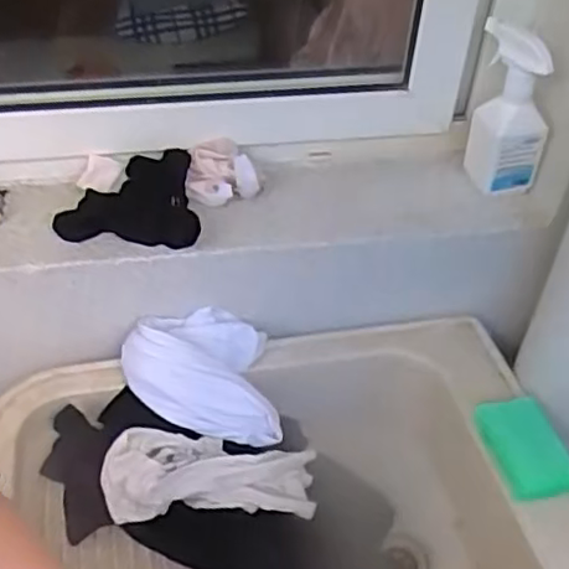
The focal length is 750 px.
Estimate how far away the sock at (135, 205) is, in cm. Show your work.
Edges: (51, 224), (200, 223)
Real span ≈ 16.6 cm
Span in pixels = √((200 - 51)² + (224 - 223)²) = 149 px
Distance from the camera = focal length · real span / span in pixels = 750 · 16.6 / 149 = 83.6 cm
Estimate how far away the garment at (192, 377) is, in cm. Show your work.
Edges: (121, 349), (264, 349)
Real span ≈ 15.7 cm
Span in pixels = 264 - 121 = 143 px
Distance from the camera = focal length · real span / span in pixels = 750 · 15.7 / 143 = 82.3 cm
